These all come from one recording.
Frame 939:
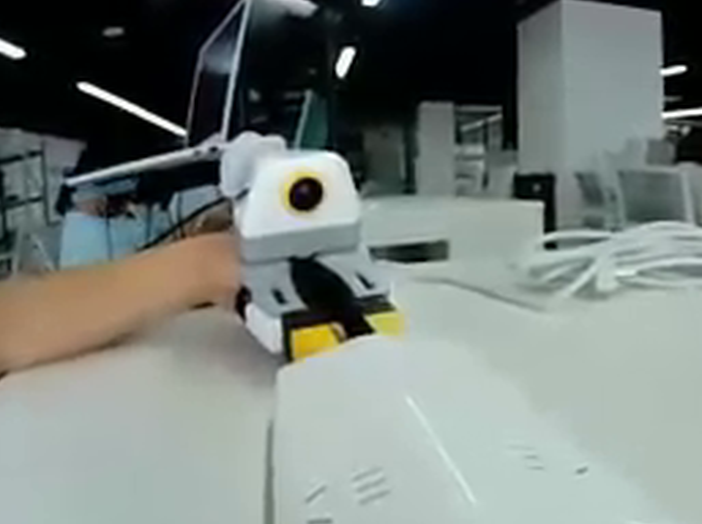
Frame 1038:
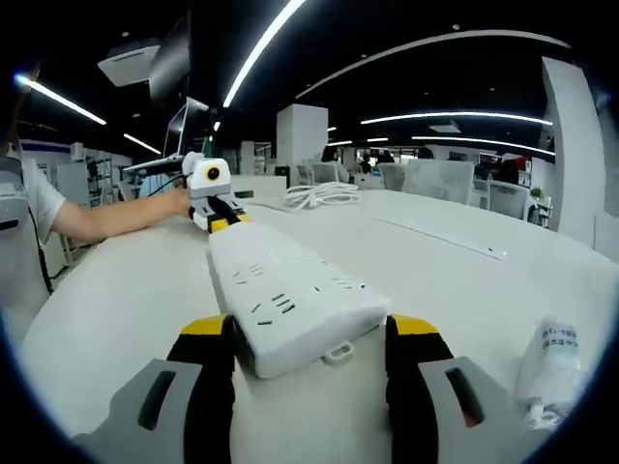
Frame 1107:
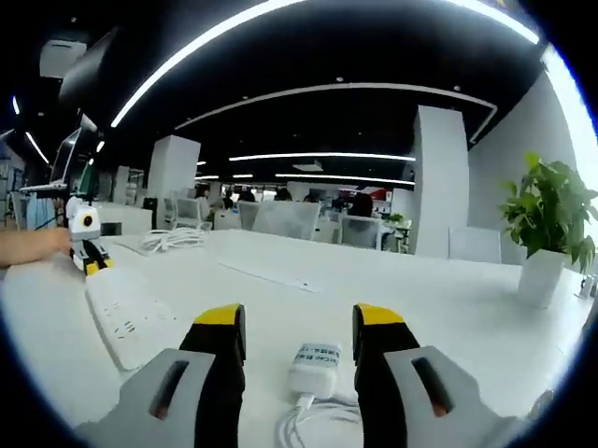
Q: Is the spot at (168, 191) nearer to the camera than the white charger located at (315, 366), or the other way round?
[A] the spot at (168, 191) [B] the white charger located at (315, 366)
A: [B] the white charger located at (315, 366)
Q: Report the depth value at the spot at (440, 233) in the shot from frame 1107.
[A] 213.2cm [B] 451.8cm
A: [A] 213.2cm
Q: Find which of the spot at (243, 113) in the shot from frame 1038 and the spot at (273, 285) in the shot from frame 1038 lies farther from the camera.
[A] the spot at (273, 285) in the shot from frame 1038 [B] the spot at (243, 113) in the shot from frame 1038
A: [B] the spot at (243, 113) in the shot from frame 1038
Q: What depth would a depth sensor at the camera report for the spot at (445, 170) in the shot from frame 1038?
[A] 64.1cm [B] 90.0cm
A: [B] 90.0cm
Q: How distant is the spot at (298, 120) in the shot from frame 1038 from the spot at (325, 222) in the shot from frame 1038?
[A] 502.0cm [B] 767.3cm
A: [A] 502.0cm
